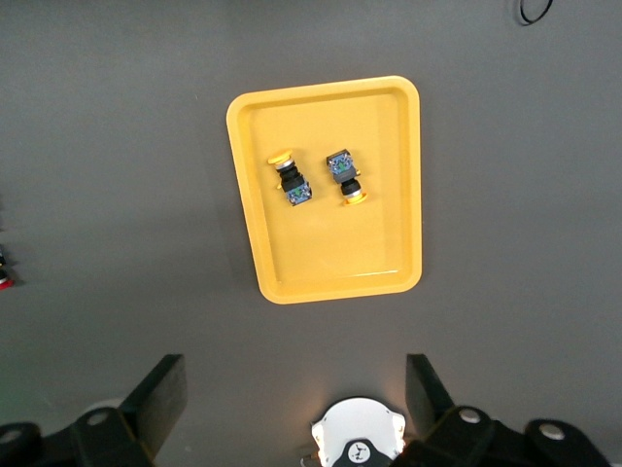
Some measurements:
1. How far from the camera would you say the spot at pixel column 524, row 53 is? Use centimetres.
about 51.4 centimetres
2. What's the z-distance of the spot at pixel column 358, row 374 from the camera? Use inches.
about 28.4 inches
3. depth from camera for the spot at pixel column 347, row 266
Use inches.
about 25.0 inches
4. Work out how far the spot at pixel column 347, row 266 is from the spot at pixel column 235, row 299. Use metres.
about 0.205 metres
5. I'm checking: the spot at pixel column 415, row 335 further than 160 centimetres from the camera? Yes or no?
no
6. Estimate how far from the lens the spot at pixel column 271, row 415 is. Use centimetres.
about 76.4 centimetres
